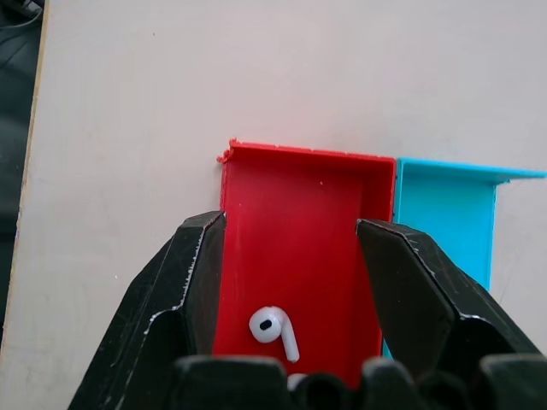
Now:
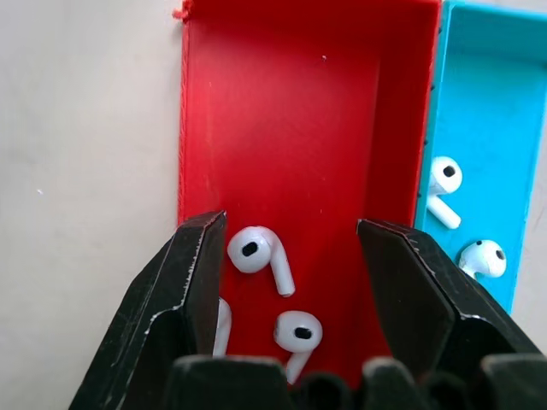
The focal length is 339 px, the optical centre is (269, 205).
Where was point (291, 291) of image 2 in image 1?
[297, 358]
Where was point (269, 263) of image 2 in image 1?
[280, 336]
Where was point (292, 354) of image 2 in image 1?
hidden
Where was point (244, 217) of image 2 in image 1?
[262, 299]
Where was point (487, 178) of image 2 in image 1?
hidden
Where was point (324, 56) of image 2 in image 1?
[321, 183]
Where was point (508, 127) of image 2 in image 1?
[463, 230]
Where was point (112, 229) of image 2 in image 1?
hidden
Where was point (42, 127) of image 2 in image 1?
[122, 234]
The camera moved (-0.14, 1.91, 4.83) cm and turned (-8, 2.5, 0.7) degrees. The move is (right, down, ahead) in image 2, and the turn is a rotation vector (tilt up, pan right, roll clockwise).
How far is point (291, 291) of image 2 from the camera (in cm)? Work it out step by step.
Match in image 1: (297, 358)
Lens distortion: small
With the camera's turn undone = (297, 358) rotated by (8, -2.5, -0.7) degrees = (283, 304)
Disparity in y = 304 - 291 = 13 px
Pixels from centre = 304 - 205 = 99 px
Depth = (focal length * move down - pixels from centre * move ahead) / disparity = (339 * 1.91 - 99 * 4.83) / 13 = (647.49 - 478.17) / 13 = 169.32 / 13 = 13.0 cm
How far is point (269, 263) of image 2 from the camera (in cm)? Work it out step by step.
Match in image 1: (280, 336)
Lens distortion: small
With the camera's turn undone = (280, 336) rotated by (8, -2.5, -0.7) degrees = (266, 284)
Disparity in y = 284 - 263 = 21 px
Pixels from centre = 284 - 205 = 79 px
Depth = (focal length * move down - pixels from centre * move ahead) / disparity = (339 * 1.91 - 79 * 4.83) / 21 = (647.49 - 381.57) / 21 = 265.92 / 21 = 12.7 cm
